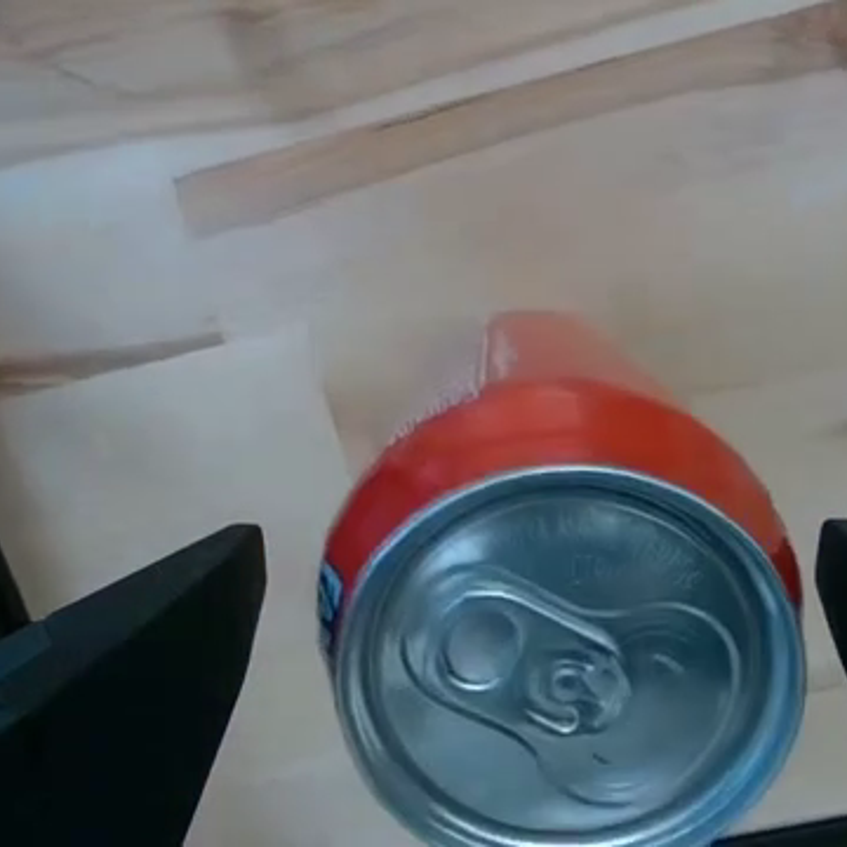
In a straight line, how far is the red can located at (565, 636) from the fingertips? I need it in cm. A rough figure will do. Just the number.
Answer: 2
